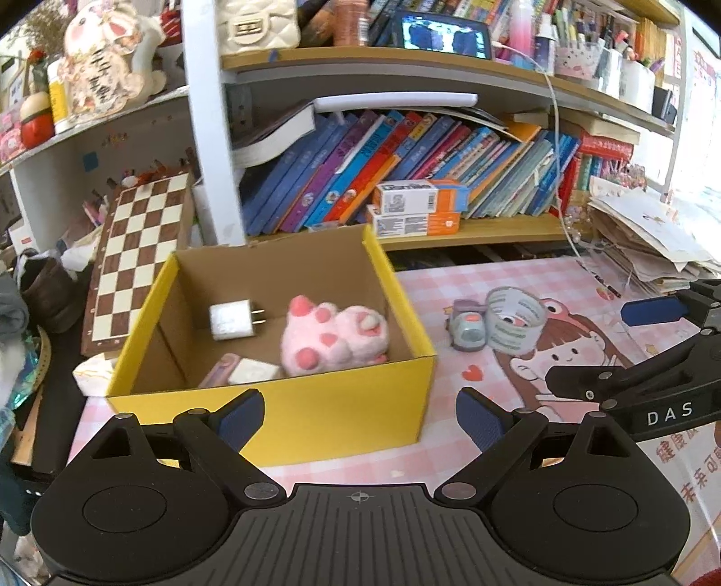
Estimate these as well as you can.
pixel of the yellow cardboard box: (289, 415)
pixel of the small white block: (253, 372)
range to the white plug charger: 379 mm
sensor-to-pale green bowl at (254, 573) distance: not in view
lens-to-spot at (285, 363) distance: 313 mm
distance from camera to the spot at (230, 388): 198 mm
